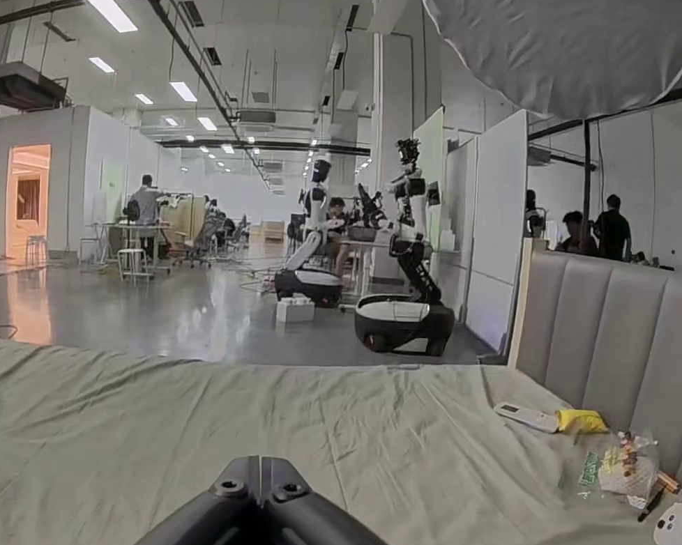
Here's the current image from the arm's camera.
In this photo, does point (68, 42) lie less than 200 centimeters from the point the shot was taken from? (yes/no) no
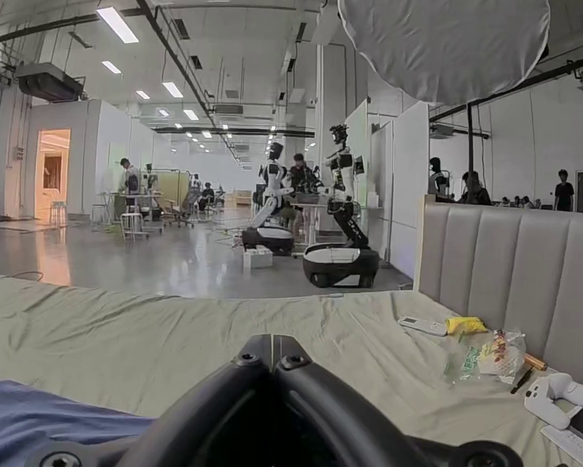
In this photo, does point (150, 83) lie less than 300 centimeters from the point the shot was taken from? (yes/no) no
